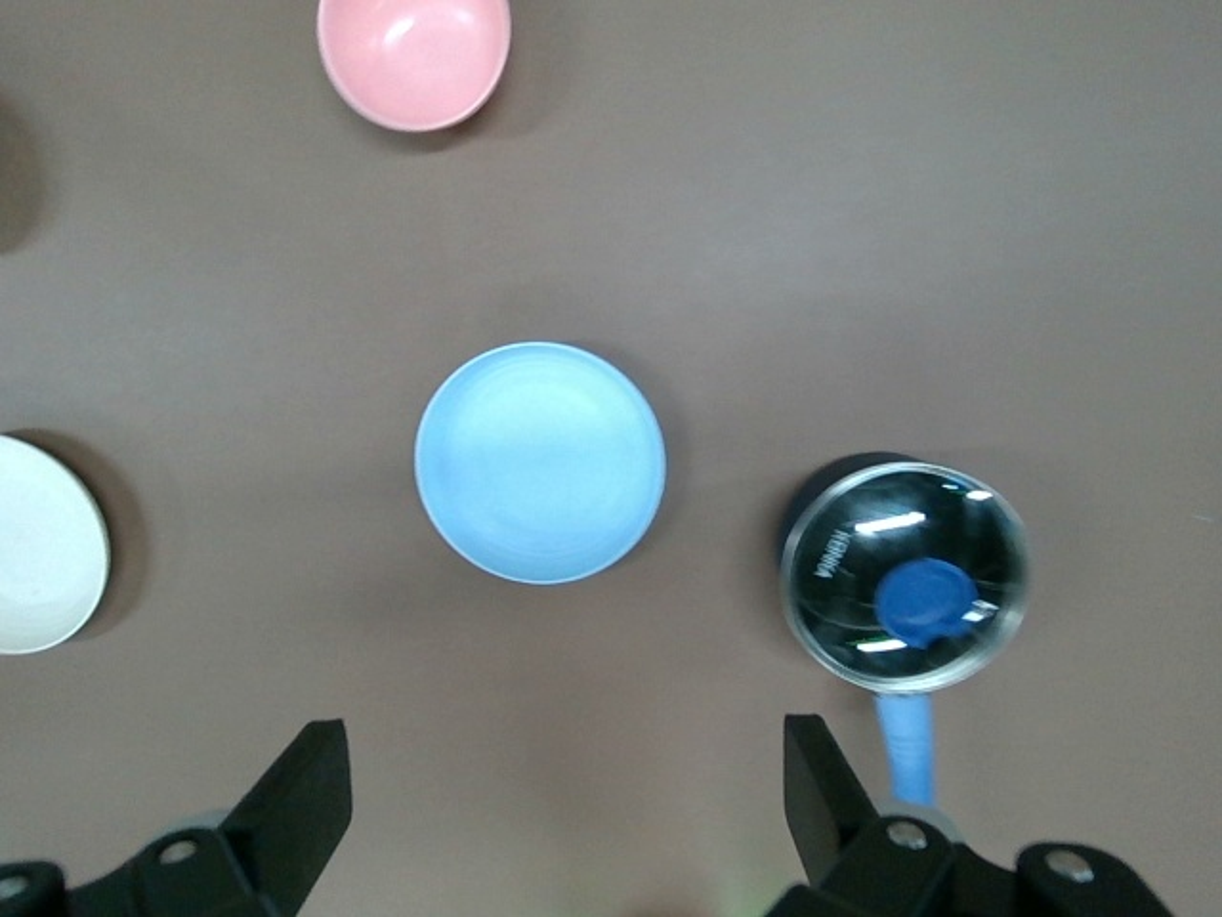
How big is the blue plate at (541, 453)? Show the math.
Real size ≈ 20.0 cm
Edges: (417, 463), (665, 463)
Size in the image = 665 − 417 = 248 px
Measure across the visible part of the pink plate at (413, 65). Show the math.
Real size ≈ 12.8 cm
Edges: (325, 65), (503, 65)
Size in the image = 503 − 325 = 178 px
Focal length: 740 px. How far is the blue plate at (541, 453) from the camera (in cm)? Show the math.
Depth = focal length × real size ÷ size in the image = 740 × 20.0 ÷ 248 = 59.7 cm
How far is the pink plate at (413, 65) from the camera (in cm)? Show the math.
Depth = focal length × real size ÷ size in the image = 740 × 12.8 ÷ 178 = 53.2 cm
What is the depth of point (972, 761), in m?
0.633
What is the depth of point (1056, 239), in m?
0.549
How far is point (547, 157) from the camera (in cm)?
56.8
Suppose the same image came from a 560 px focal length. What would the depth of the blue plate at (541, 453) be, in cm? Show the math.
Depth = focal length × real size ÷ size in the image = 560 × 20.0 ÷ 248 = 45.2 cm
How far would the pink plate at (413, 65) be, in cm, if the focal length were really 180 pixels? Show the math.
Depth = focal length × real size ÷ size in the image = 180 × 12.8 ÷ 178 = 12.9 cm
